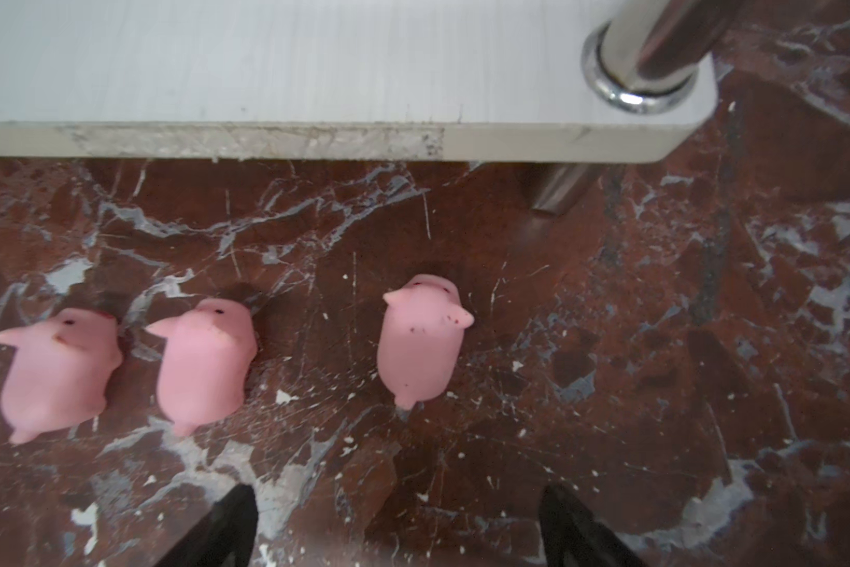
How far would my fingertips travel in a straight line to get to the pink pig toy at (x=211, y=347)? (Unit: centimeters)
The pink pig toy at (x=211, y=347) lies roughly 8.2 centimeters from the fingertips.
